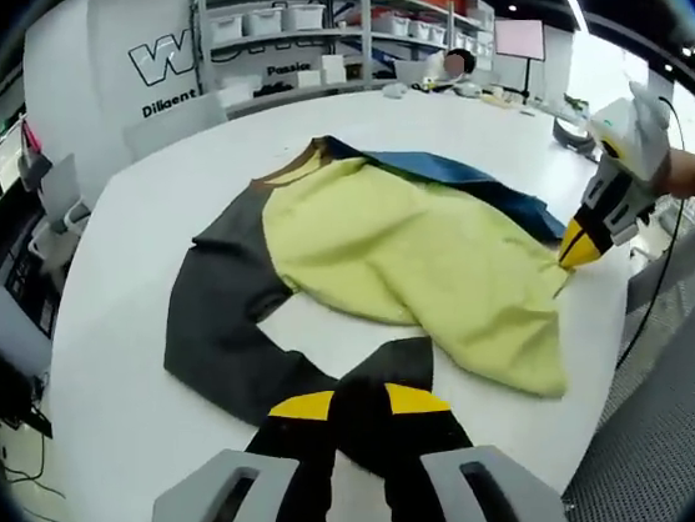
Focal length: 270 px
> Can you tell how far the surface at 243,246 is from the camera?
0.252 m
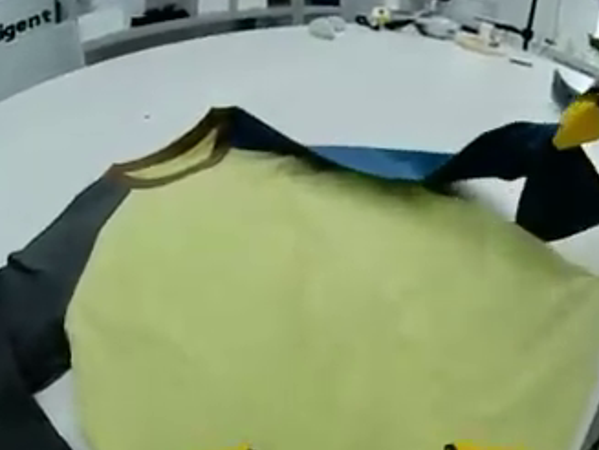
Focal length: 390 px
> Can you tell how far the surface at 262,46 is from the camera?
0.912 m
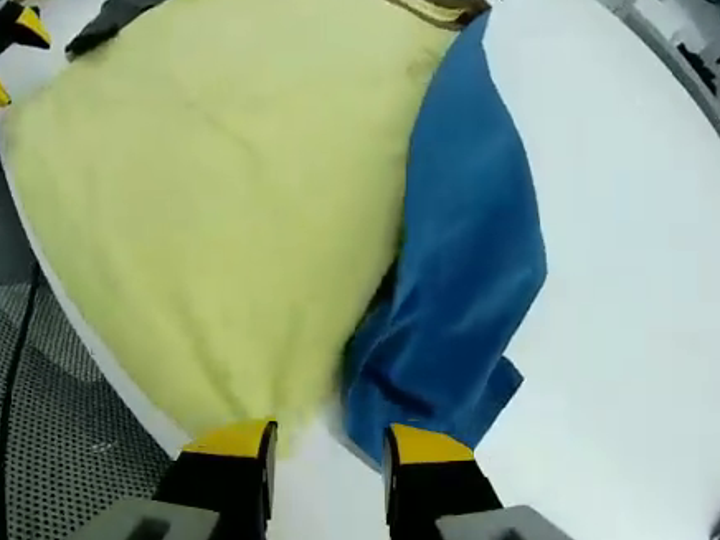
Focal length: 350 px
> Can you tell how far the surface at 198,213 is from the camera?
0.135 m
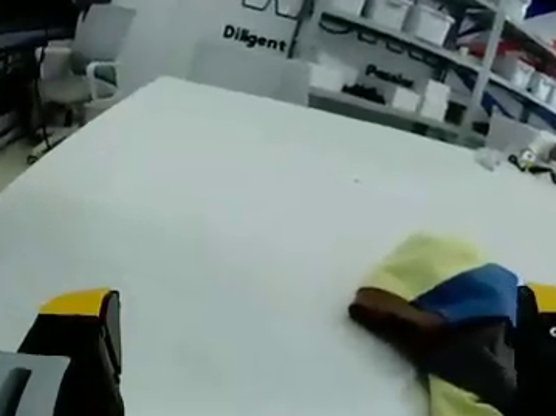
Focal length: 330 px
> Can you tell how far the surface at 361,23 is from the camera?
1.975 m
